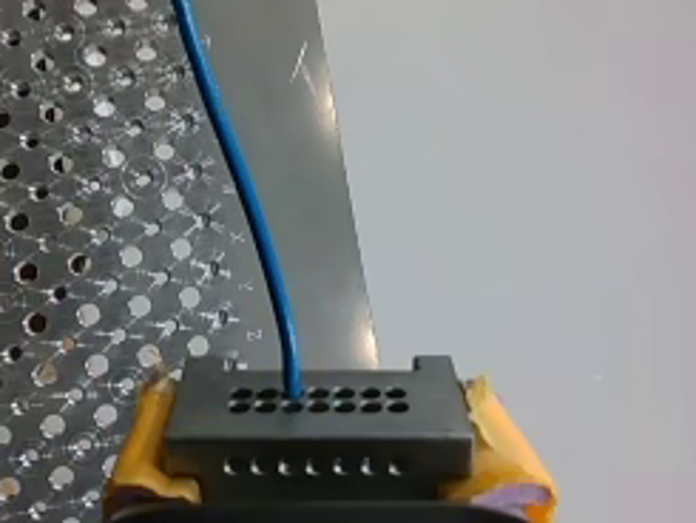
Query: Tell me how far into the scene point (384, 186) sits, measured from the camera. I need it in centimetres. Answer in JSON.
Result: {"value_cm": 37.3}
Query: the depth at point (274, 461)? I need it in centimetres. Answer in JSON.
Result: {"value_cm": 11.6}
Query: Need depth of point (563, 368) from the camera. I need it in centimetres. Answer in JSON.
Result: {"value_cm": 39.6}
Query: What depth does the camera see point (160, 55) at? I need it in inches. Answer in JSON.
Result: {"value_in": 13.4}
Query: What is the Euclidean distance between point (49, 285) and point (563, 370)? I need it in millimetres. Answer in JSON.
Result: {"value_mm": 229}
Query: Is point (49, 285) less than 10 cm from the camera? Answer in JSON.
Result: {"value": false}
